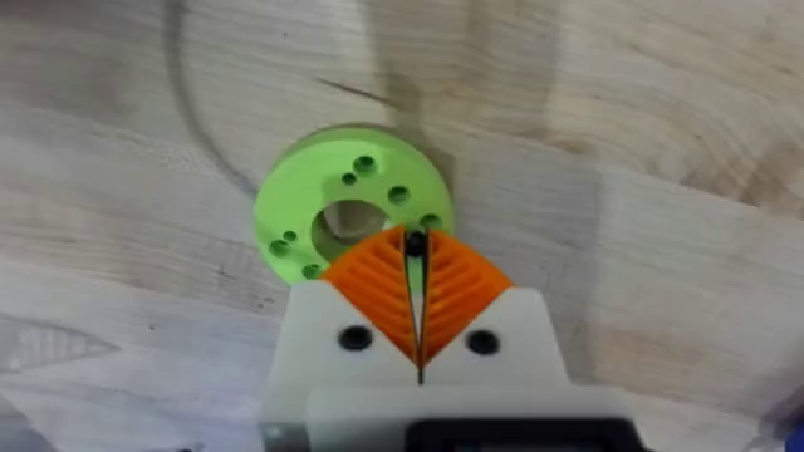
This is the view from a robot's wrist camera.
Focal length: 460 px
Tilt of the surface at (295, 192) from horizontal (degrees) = 3
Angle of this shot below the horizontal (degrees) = 58
